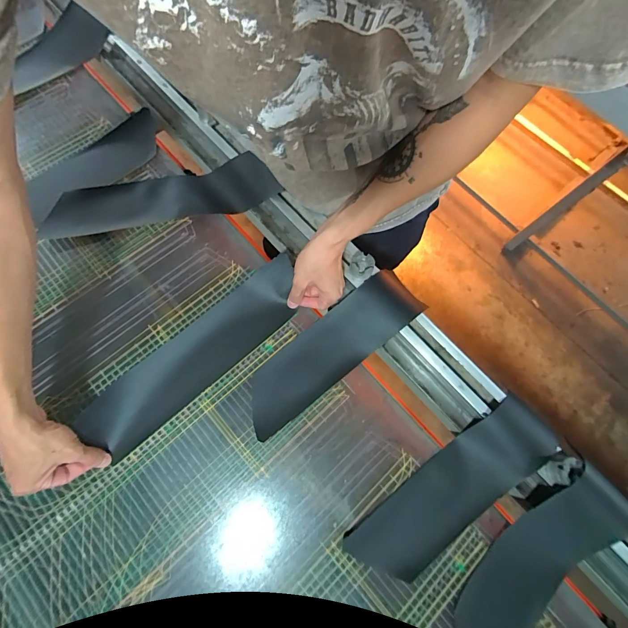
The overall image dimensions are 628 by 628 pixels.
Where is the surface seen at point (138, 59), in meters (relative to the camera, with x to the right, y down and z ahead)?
(-0.340, -0.494, 0.642)

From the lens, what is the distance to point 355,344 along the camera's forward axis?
51.5 centimetres

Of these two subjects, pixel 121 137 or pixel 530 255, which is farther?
pixel 530 255

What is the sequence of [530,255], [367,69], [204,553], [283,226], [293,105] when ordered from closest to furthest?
[367,69] < [293,105] < [204,553] < [283,226] < [530,255]

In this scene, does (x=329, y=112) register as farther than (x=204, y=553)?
No

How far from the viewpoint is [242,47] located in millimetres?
221

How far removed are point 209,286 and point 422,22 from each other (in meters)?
0.437

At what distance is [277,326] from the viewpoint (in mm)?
526

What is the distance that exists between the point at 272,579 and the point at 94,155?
0.737m

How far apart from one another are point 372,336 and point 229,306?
0.756 feet

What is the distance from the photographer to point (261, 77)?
0.244m

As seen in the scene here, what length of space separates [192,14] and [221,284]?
1.202ft

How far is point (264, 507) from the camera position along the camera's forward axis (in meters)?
0.447

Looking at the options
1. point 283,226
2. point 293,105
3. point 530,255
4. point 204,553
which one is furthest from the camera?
point 530,255

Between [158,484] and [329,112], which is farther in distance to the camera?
[158,484]

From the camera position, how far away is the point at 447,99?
306 millimetres

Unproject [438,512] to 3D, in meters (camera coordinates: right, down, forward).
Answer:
(0.171, 0.273, 0.455)

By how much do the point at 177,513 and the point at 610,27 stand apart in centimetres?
65.3

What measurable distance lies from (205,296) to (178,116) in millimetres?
372

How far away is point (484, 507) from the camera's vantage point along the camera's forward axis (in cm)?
45.3

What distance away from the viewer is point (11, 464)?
1.197ft

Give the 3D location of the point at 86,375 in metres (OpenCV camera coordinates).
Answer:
(-0.335, 0.092, 0.489)

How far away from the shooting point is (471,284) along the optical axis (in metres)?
1.421
